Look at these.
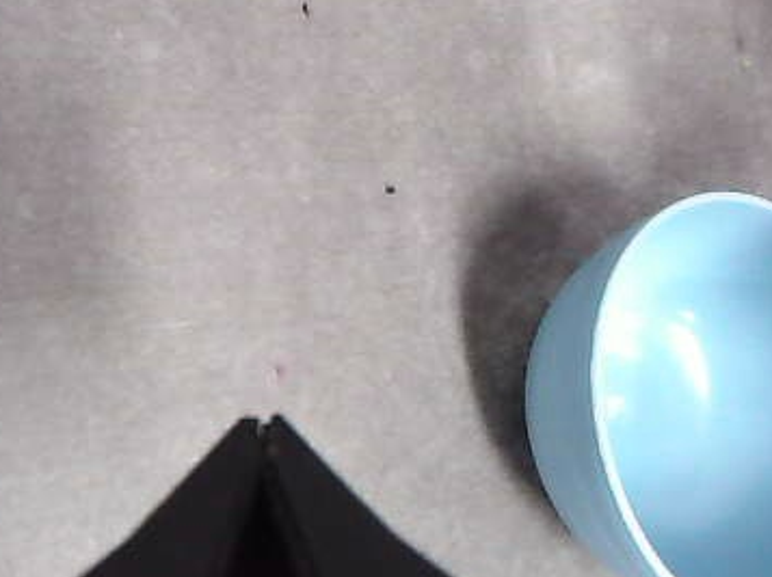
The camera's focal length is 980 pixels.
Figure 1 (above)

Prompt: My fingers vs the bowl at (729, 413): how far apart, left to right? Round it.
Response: For the bowl at (729, 413): 15 centimetres to the right.

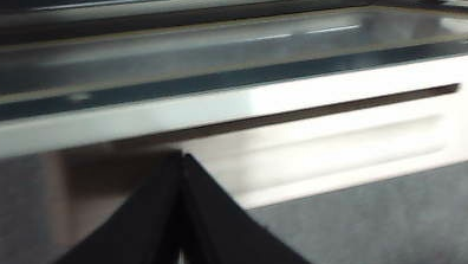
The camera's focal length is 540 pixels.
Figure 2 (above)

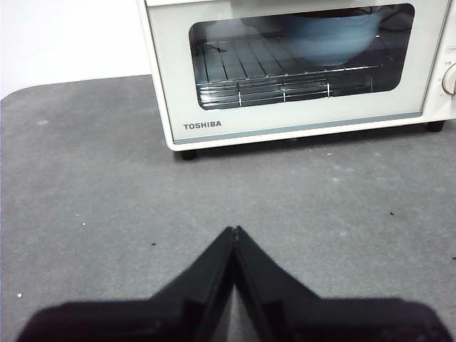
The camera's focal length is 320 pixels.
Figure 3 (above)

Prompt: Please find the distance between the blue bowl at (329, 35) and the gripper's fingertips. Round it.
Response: Around 27 centimetres, I'd say.

